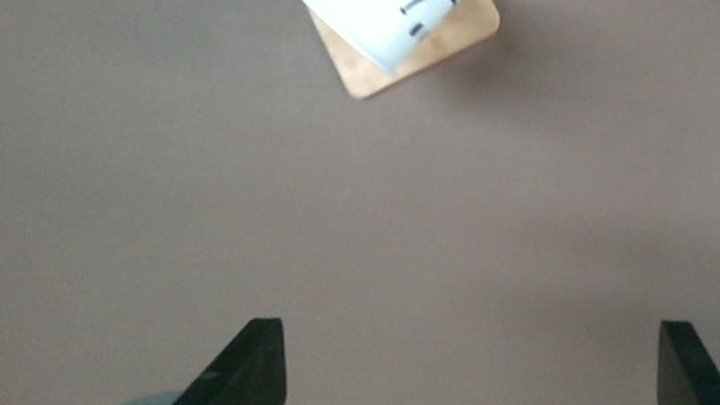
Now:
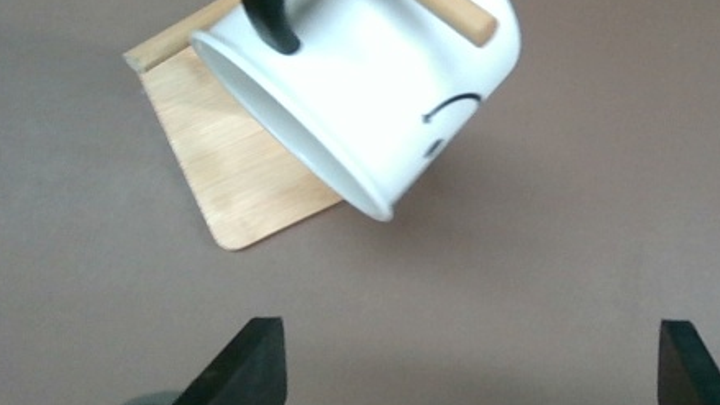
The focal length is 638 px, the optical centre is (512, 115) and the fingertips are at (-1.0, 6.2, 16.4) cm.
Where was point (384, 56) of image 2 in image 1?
out of view
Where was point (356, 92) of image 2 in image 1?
out of view
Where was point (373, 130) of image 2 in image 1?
[369, 18]
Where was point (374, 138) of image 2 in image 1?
[371, 23]
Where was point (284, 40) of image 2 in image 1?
out of view
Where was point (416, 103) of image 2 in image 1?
[394, 1]
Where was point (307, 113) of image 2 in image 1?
[327, 9]
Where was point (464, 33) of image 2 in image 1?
out of view
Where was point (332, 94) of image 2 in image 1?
out of view
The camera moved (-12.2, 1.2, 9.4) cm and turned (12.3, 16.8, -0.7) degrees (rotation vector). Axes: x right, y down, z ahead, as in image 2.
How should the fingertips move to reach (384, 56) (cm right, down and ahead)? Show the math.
Match in image 1: out of view, so can't triangulate
Depth ≈ 20.9 cm
Right of the camera = (x - centre x) * depth / focal length = (384 - 512) * 20.9 / 638 = -4.2 cm
Down from the camera = (y - centre y) * depth / focal length = (56 - 115) * 20.9 / 638 = -1.9 cm
From the fingertips = (right, down, depth) - fingertips = (-4.2, -1.9, 20.9) - (-1.0, 6.2, 16.4) = (-3.2, -8.1, 4.5) cm
Between the fingers? no
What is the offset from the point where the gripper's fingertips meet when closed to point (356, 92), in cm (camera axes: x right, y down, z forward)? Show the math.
Match in image 1: out of view, so can't triangulate
Depth ≈ 20.5 cm
Right of the camera = (x - centre x) * depth / focal length = (356 - 512) * 20.5 / 638 = -5.0 cm
Down from the camera = (y - centre y) * depth / focal length = (92 - 115) * 20.5 / 638 = -0.7 cm
From the fingertips = (right, down, depth) - fingertips = (-5.0, -0.7, 20.5) - (-1.0, 6.2, 16.4) = (-4.0, -6.9, 4.1) cm
Between the fingers? no
